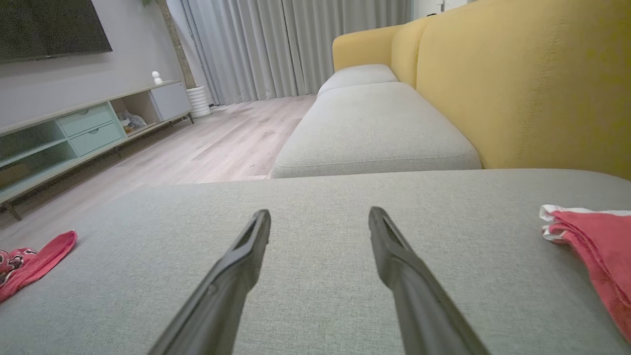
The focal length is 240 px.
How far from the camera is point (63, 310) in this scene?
289mm

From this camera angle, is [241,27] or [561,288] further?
[241,27]

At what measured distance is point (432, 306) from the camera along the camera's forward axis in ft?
0.21

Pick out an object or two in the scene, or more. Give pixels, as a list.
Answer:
- cloth [591,242]

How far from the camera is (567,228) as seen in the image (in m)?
0.23

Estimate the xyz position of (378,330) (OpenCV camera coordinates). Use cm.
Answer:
(5.6, 11.9, 21.6)

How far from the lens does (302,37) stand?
3303 millimetres

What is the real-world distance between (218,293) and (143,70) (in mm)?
3513

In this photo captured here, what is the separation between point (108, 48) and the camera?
218.0cm

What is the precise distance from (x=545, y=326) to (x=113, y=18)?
141.80 inches

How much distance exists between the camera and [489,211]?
1.065 ft

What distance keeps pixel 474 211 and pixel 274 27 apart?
12.678ft

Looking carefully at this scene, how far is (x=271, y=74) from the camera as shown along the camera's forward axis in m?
3.61

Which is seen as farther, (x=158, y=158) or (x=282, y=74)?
(x=282, y=74)

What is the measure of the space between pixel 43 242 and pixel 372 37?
3022 mm

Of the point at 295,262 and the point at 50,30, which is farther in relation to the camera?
the point at 50,30

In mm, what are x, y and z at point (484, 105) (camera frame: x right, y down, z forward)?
(433, -237, 613)

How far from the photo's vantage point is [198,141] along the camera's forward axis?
2.28m
